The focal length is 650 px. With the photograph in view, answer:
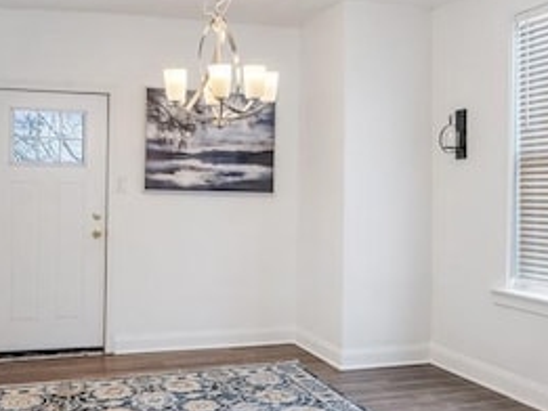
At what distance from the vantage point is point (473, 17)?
4360 mm

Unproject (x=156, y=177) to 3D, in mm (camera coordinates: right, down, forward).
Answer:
(-888, -215, 4783)

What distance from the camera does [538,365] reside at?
3870 mm

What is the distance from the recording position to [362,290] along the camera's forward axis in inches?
180

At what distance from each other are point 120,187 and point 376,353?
2165 millimetres

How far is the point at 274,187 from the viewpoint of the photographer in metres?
5.11

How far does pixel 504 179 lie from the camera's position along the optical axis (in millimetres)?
4144

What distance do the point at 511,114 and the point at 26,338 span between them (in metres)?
3.58

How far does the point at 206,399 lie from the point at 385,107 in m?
2.31

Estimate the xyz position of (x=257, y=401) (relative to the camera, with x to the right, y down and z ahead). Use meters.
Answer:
(-0.11, 1.10, 3.69)

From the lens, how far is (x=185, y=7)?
14.8 feet

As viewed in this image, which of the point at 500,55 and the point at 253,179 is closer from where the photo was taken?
the point at 500,55

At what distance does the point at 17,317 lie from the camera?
14.9 ft

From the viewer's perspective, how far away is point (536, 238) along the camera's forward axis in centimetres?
400

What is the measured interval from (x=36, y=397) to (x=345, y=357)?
2.02 m

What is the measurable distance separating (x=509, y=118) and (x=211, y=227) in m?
2.21

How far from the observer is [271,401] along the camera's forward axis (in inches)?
146

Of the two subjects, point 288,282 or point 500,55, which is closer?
point 500,55

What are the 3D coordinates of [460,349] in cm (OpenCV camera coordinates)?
(122, 95, 451)

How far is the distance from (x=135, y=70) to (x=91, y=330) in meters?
1.96

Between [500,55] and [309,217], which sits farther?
[309,217]
